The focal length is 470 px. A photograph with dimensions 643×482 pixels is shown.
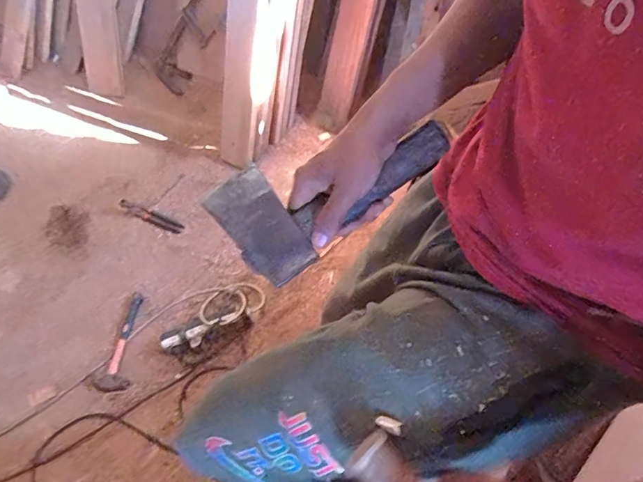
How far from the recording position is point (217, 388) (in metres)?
1.24

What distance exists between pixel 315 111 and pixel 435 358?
1426 mm

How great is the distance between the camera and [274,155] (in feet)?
5.42

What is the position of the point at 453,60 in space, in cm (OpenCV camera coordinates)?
(12.2, -16.7, 42.6)

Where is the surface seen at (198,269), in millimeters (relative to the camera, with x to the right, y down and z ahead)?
(-374, 86, 1442)

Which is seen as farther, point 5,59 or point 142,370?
point 5,59

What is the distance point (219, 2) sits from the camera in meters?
1.78

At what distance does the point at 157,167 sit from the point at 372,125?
1398 mm

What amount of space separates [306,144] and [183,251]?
23.14 inches

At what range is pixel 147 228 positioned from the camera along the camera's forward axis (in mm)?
1508

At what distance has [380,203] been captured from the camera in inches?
18.26

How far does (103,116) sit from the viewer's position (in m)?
1.85

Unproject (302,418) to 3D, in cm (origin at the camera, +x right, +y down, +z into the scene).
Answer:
(-1.7, 16.1, 42.5)

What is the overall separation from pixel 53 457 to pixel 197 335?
16.95 inches

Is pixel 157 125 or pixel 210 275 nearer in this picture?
pixel 210 275

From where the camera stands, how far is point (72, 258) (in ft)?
4.91

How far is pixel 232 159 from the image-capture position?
5.237 ft

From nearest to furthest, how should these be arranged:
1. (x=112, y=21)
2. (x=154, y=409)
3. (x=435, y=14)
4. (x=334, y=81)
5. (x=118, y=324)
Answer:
1. (x=154, y=409)
2. (x=118, y=324)
3. (x=435, y=14)
4. (x=334, y=81)
5. (x=112, y=21)

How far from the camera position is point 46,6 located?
1.90 metres

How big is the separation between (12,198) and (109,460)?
0.97 meters

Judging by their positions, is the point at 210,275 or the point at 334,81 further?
the point at 334,81

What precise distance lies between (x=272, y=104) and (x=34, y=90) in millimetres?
1093

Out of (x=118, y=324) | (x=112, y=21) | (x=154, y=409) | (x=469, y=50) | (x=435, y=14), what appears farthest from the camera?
(x=112, y=21)
